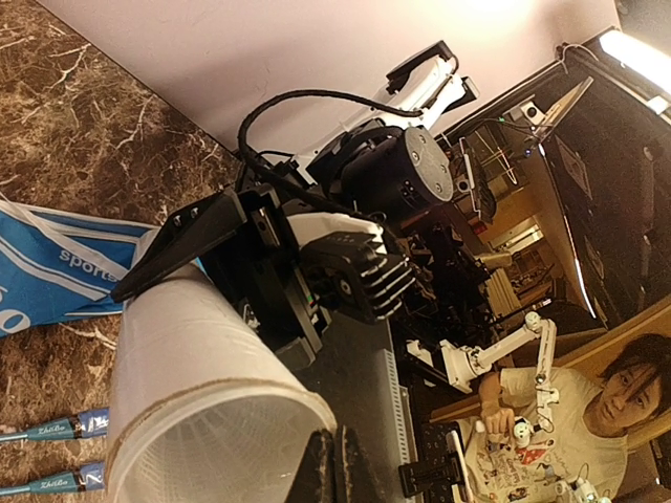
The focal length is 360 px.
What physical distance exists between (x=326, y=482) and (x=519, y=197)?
5.792 meters

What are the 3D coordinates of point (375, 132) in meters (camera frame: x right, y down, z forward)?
(0.046, -0.113, 0.323)

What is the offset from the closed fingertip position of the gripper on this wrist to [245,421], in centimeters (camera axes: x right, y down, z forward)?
(-2.8, -0.1, 1.0)

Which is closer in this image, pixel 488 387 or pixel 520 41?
pixel 520 41

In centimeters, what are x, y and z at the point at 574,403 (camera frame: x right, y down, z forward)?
(66.0, 40.2, 74.6)

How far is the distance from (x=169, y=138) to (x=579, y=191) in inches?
198.42

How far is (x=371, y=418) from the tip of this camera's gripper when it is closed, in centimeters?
61.1

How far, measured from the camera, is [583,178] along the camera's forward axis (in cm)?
377.0

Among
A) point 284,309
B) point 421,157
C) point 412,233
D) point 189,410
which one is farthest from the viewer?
point 412,233

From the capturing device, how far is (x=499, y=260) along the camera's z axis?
189.23 inches

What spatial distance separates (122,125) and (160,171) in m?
0.106

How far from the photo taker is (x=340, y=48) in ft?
2.095

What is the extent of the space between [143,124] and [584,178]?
192.72 inches

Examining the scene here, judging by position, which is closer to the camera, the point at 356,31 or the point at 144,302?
the point at 144,302

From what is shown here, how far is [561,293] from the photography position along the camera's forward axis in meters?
2.526

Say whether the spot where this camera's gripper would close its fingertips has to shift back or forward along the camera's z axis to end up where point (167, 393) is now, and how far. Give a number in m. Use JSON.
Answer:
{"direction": "back", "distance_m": 0.018}

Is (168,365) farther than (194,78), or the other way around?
(194,78)

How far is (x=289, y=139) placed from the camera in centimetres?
78.8

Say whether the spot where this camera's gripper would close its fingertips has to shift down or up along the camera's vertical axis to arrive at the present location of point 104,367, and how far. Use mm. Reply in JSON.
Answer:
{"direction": "down", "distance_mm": 65}

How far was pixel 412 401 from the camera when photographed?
803 mm

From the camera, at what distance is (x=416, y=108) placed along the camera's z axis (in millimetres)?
365

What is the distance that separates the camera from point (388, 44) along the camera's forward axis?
24.91 inches

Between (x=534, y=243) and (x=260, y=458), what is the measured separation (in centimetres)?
542.8

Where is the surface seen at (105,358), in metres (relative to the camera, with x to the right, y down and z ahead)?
(-0.233, 0.111, 0.319)

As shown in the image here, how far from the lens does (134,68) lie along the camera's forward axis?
2.033 feet

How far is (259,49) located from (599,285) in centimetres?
524.9

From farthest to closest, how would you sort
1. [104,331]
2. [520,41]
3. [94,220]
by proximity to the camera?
[520,41] > [94,220] > [104,331]
